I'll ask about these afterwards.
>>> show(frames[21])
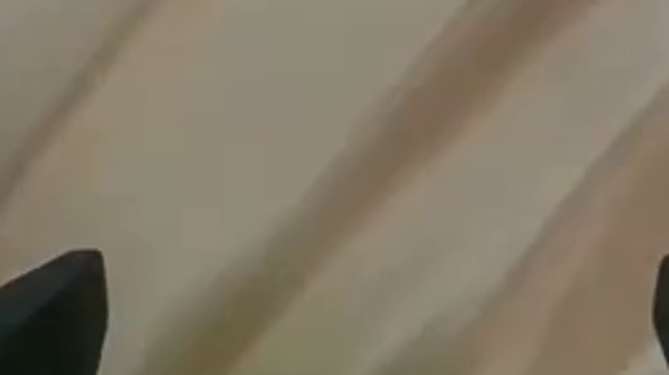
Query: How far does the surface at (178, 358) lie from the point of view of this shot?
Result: It's about 20 cm away.
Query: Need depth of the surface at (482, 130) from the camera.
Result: Roughly 18 cm from the viewpoint.
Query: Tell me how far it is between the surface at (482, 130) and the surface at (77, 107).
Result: Around 9 cm.
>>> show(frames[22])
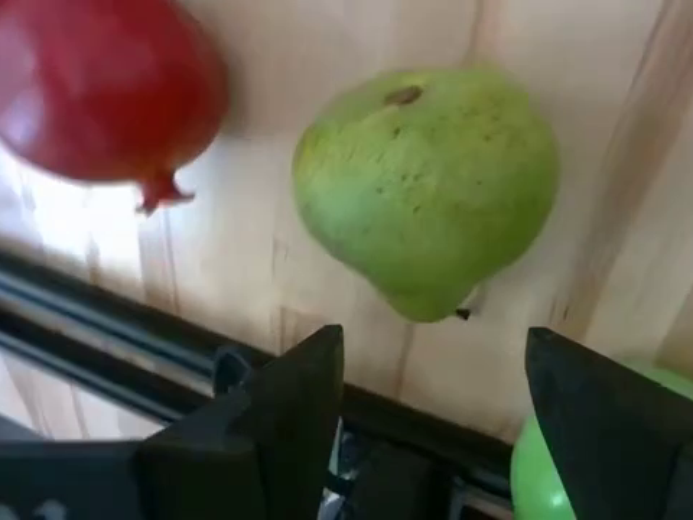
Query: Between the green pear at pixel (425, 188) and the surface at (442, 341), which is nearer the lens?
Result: The green pear at pixel (425, 188) is the nearer one.
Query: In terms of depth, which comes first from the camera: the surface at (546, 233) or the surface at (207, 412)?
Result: The surface at (207, 412) is the nearer one.
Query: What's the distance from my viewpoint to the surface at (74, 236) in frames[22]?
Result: Somewhere near 28 cm.
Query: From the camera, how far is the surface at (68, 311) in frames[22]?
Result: Around 28 cm.
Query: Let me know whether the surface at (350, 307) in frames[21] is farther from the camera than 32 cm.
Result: no
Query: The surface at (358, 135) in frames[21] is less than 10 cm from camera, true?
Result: no
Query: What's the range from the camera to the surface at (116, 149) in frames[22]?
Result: About 16 cm.
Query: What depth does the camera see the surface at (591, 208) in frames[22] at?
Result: Estimated at 15 cm.
